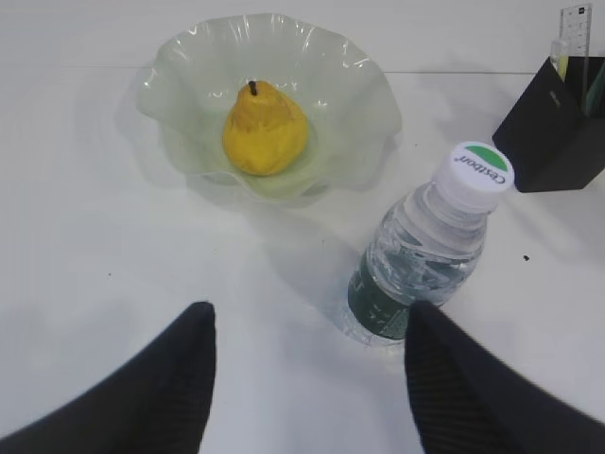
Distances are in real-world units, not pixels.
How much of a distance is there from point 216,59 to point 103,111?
0.11 m

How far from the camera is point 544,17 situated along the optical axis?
625mm

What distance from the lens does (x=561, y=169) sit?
41.8cm

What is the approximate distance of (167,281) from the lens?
1.138 ft

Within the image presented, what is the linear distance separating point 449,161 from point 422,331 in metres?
0.13

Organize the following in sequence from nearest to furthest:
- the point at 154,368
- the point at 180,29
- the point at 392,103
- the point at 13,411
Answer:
the point at 154,368 → the point at 13,411 → the point at 392,103 → the point at 180,29

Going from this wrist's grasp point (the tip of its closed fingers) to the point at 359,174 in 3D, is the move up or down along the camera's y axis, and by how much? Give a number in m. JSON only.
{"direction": "up", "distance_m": 0.066}

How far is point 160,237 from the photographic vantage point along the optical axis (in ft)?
1.20

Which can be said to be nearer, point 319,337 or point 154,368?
point 154,368

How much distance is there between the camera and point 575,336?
0.37 metres

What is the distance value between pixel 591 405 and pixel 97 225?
0.39 metres

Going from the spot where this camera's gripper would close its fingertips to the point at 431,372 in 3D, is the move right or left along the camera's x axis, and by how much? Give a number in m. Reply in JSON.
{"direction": "right", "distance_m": 0.025}

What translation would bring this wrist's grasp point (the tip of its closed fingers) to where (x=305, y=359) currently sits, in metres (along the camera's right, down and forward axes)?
(-0.001, 0.069, 0.209)

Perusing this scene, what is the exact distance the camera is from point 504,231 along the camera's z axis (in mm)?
418

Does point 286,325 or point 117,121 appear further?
point 117,121

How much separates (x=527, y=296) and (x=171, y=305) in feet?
0.93

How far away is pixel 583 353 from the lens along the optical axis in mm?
363

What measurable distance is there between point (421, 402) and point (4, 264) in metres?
0.33

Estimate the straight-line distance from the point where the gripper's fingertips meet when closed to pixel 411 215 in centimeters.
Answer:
14.0

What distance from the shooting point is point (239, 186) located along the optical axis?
1.325 feet

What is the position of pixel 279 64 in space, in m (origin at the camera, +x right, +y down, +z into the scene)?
(-0.023, -0.144, 0.457)

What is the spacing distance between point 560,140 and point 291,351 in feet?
0.92

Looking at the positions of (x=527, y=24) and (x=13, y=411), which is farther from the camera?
(x=527, y=24)

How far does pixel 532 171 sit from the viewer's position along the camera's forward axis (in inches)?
16.73

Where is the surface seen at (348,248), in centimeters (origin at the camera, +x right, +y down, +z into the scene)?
(3.8, 3.0, 38.4)

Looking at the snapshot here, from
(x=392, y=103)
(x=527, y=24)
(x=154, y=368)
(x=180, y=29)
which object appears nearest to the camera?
(x=154, y=368)

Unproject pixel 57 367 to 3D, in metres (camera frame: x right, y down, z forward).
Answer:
(-0.159, 0.101, 0.304)
